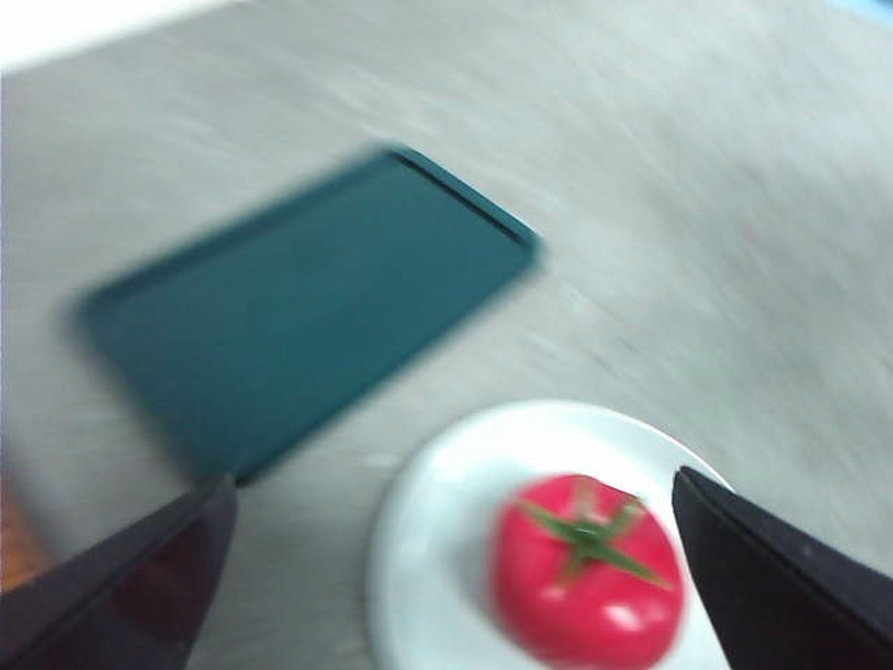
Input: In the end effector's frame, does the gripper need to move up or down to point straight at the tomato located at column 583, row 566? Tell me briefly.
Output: The gripper should go down.
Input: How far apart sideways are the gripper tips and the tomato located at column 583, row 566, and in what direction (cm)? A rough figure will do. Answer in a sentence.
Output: Seen from the wrist camera, the tomato located at column 583, row 566 is offset from the fingertips by 5 cm right.
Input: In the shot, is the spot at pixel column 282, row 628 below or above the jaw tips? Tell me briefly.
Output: The spot at pixel column 282, row 628 appears below the jaw tips in the shot.
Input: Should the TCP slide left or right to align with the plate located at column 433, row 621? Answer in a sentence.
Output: The lateral correction needed for the plate located at column 433, row 621 is to the left.
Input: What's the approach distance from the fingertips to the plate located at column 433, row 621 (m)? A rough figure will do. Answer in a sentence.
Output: Only counting the approach direction, the plate located at column 433, row 621 is forward of the fingertip plane by 0.11 m.
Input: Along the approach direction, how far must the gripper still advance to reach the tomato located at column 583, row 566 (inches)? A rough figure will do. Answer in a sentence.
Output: In the pointing direction, the distance still to close between the jaws and the tomato located at column 583, row 566 is 4 in.
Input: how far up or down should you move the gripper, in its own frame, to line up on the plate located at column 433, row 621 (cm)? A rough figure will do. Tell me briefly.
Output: Move 15 cm down.
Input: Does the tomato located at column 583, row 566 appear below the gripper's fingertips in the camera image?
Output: Yes.
